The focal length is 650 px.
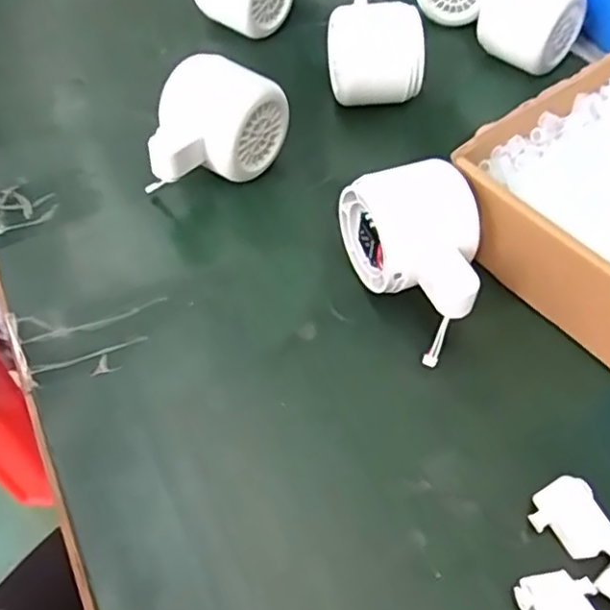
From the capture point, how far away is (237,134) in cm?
35.5

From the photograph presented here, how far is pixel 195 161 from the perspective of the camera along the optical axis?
362mm

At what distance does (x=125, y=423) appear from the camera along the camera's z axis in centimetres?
29.6

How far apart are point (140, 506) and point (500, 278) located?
0.670 feet

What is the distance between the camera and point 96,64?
0.475 metres

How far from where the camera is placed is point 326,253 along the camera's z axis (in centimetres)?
35.6

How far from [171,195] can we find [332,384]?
0.158 metres

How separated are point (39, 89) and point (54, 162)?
0.073m

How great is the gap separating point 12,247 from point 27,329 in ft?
0.212

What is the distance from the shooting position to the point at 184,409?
30.2 centimetres

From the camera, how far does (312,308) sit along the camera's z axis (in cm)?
33.4

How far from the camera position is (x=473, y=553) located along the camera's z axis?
0.845ft

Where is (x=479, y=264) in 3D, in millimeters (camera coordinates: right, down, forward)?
(90, -21, 335)

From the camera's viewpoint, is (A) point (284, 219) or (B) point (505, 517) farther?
(A) point (284, 219)

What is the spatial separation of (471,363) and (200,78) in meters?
0.208

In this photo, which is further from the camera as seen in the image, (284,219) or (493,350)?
(284,219)

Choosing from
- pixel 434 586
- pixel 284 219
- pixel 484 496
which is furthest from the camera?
pixel 284 219

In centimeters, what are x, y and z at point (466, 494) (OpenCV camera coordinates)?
(6.9, 8.1, 27.5)

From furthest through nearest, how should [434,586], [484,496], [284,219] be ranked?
[284,219], [484,496], [434,586]

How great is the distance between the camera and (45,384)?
30.2cm

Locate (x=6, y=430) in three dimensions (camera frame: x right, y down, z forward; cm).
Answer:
(-41.1, 17.4, 91.8)

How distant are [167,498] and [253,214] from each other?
17.4cm

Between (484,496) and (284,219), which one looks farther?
(284,219)
